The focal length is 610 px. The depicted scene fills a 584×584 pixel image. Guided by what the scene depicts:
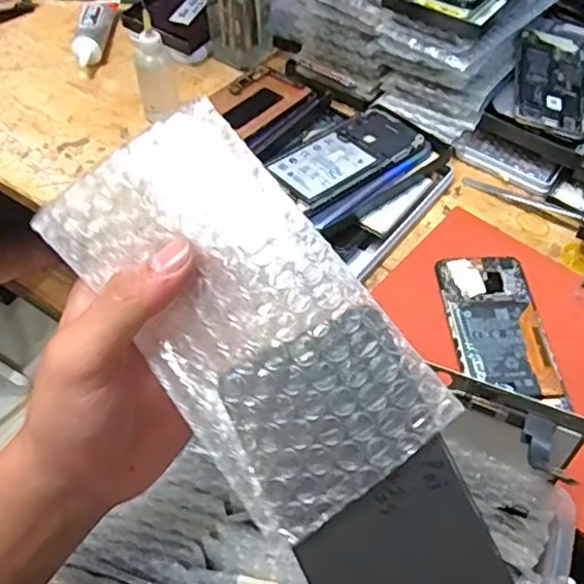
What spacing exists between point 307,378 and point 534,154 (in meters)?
0.449

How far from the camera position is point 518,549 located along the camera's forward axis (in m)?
0.341

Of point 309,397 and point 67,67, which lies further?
point 67,67

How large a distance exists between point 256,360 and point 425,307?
279mm

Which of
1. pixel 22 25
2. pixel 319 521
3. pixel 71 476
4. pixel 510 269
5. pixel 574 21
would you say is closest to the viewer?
pixel 319 521

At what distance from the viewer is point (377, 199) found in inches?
20.87

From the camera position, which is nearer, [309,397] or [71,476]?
[309,397]

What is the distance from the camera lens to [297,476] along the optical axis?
22.9 cm

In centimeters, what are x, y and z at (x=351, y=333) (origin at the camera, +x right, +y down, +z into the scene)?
(2.3, 1.6, 23.2)

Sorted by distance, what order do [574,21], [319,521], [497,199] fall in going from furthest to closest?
[574,21] > [497,199] > [319,521]

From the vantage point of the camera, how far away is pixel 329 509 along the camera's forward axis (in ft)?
0.743

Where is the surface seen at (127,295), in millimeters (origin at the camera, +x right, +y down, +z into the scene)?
(-62, 2, 236)

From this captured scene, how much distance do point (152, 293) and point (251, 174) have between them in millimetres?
63

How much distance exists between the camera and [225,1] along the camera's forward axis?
650 mm

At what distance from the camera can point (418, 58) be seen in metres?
0.552

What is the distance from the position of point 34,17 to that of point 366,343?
2.247 ft

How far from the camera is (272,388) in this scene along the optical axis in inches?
9.19

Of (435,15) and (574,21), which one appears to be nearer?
(435,15)

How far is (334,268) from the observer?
242 millimetres

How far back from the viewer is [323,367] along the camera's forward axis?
232mm

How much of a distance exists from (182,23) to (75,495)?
56.6 centimetres

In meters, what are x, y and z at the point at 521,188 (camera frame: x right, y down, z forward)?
(0.219, -0.098, 0.575)

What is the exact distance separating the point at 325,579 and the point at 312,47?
532 millimetres
